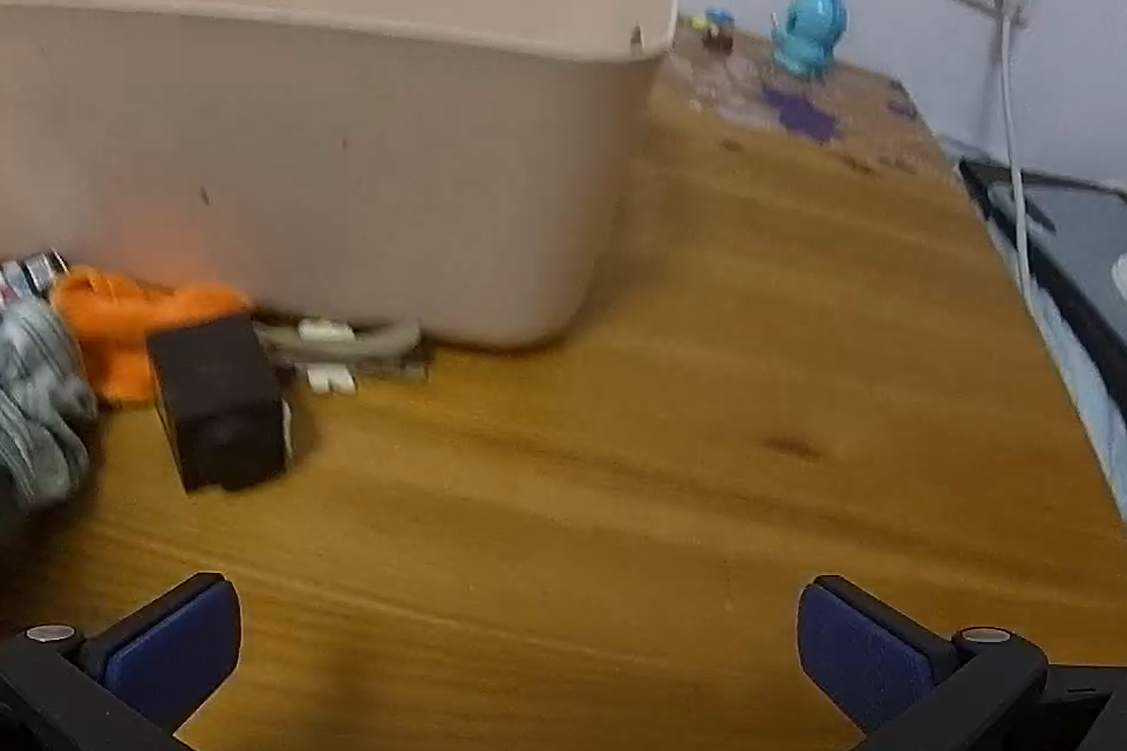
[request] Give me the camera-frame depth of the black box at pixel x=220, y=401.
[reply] 231 millimeters
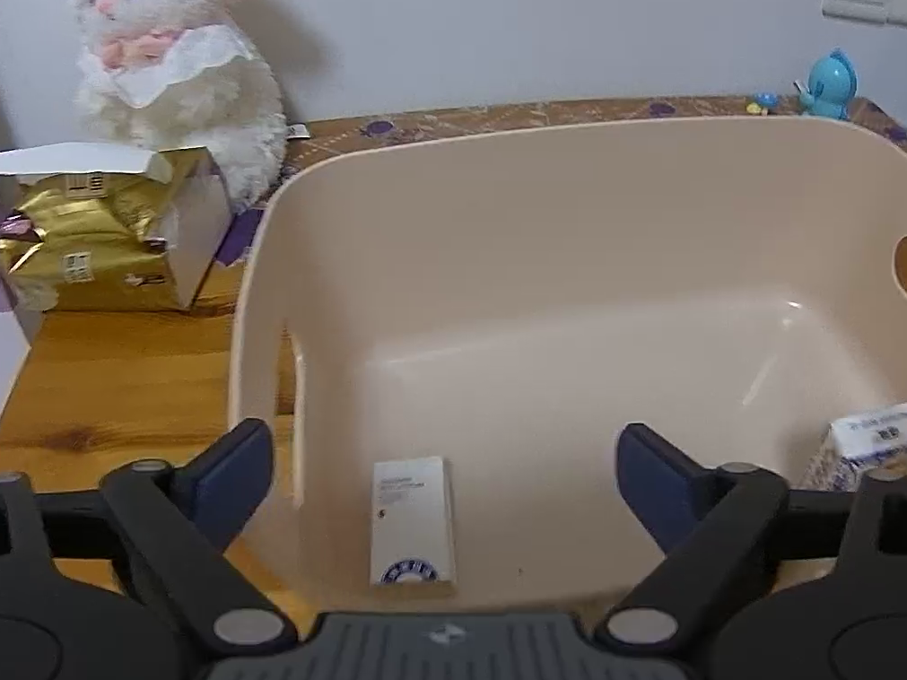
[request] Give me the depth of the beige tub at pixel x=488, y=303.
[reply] 345 millimeters
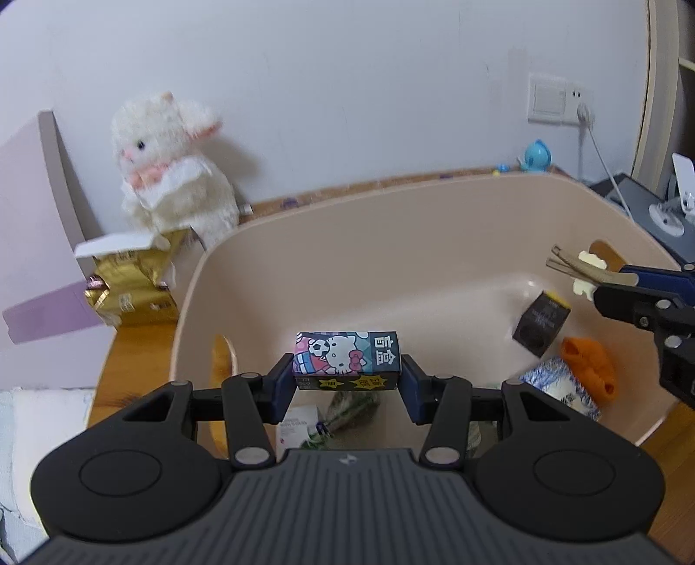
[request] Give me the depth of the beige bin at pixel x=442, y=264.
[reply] 268 millimeters
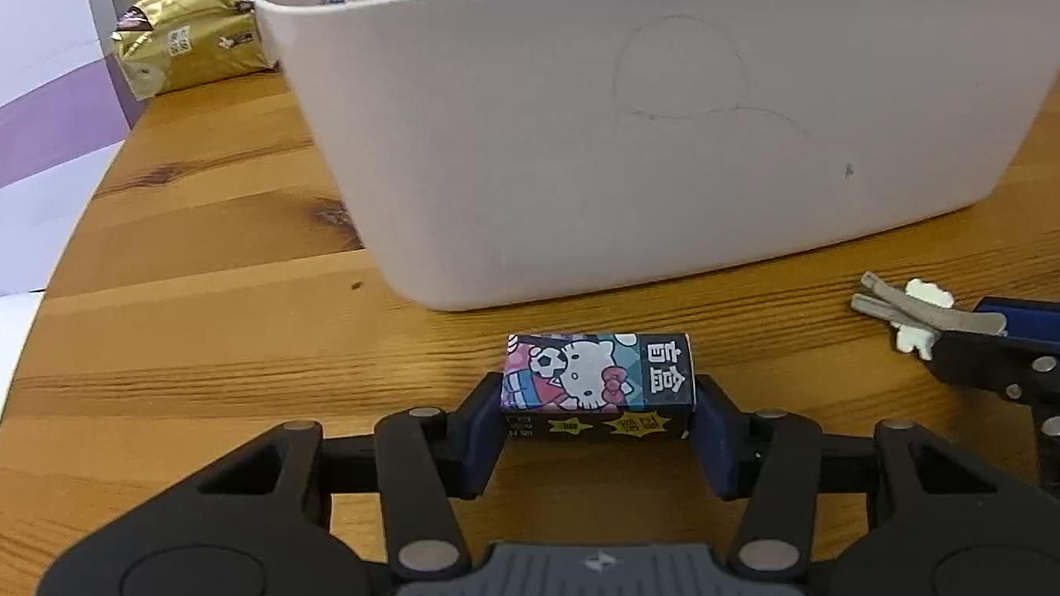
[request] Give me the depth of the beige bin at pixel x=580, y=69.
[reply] 118 millimeters
